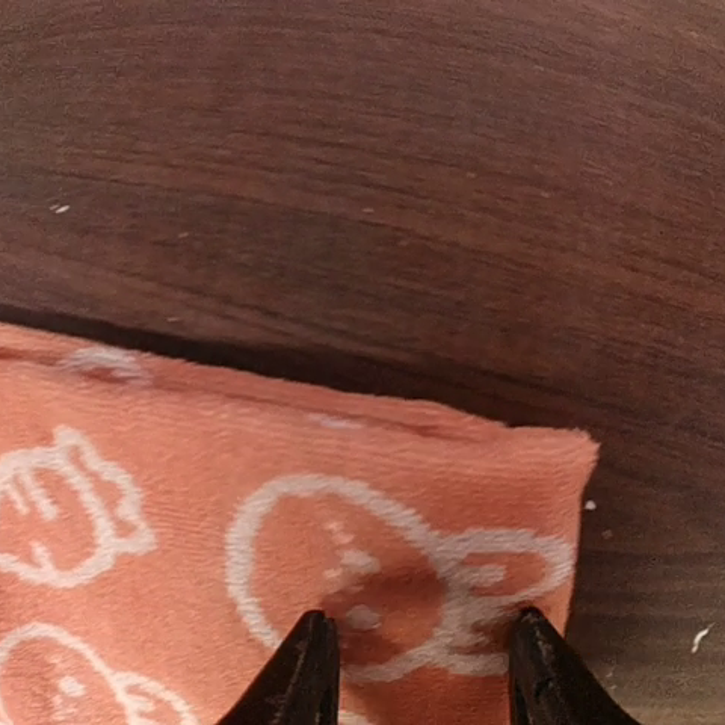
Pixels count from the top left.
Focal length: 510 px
**Question:** What direction, left or right, puts the gripper in line with the orange towel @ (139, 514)? Return JSON.
**Answer:** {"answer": "left"}

**Question:** Where along the depth axis is the orange towel, counting from the camera, in cm? Return JSON.
**Answer:** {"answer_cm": 9.6}

